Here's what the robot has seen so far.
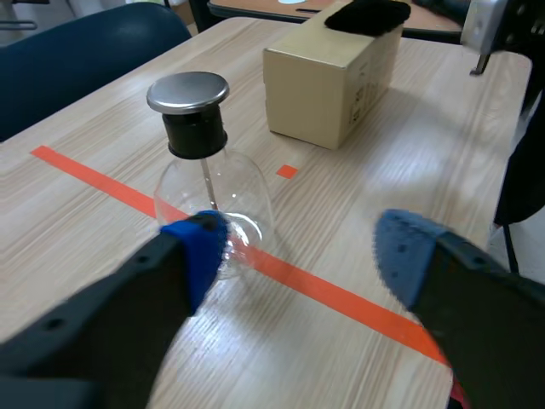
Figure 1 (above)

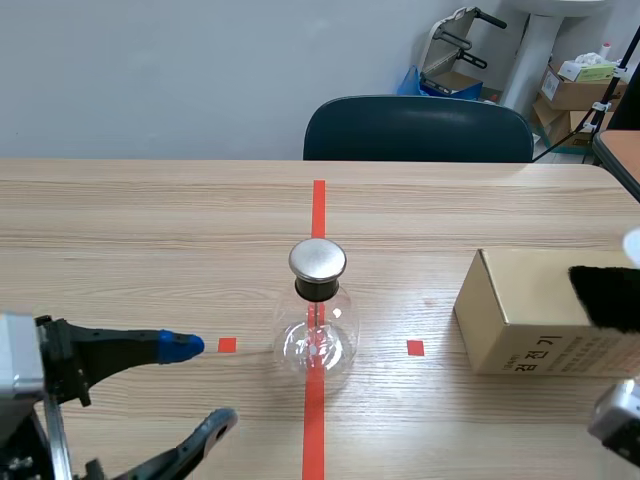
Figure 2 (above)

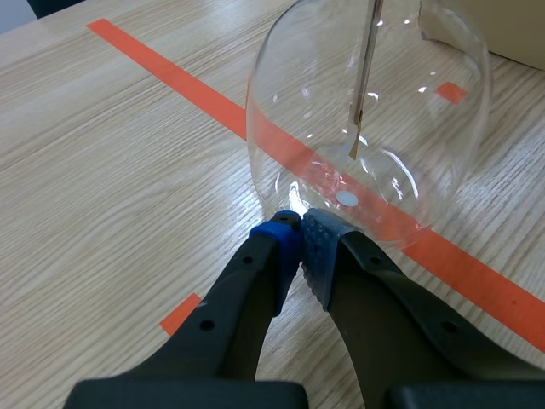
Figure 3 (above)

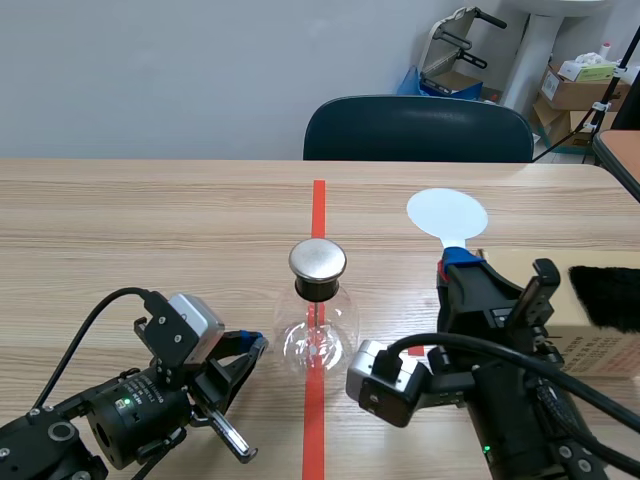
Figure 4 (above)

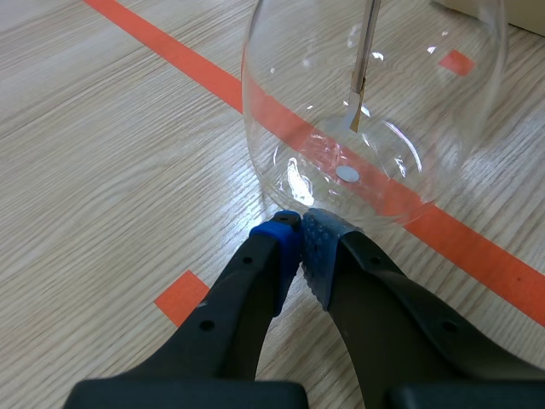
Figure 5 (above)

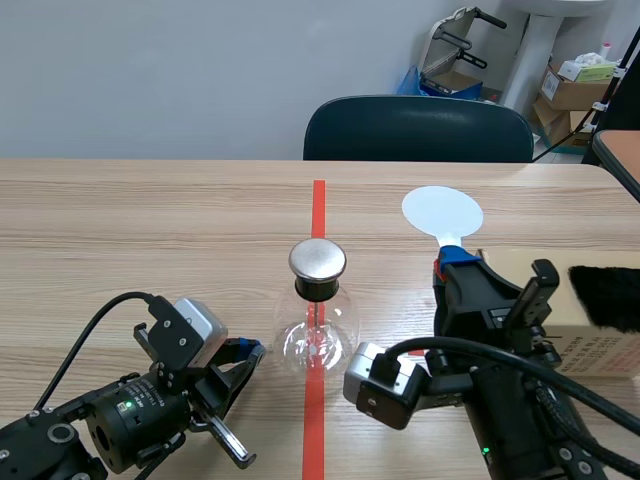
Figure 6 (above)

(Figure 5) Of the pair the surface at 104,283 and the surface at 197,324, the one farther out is the surface at 104,283.
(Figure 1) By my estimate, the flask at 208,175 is 228 millimetres from the camera.
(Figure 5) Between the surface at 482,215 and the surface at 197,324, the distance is 141 millimetres.
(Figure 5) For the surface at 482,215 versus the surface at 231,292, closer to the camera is the surface at 231,292.
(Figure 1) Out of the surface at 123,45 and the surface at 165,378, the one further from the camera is the surface at 123,45.
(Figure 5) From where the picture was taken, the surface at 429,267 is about 141 millimetres away.
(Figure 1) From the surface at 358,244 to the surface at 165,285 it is 234 millimetres.
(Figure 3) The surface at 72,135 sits 231 millimetres from the camera.
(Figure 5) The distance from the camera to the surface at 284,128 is 190 millimetres.
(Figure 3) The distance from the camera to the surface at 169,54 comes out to 284 millimetres.
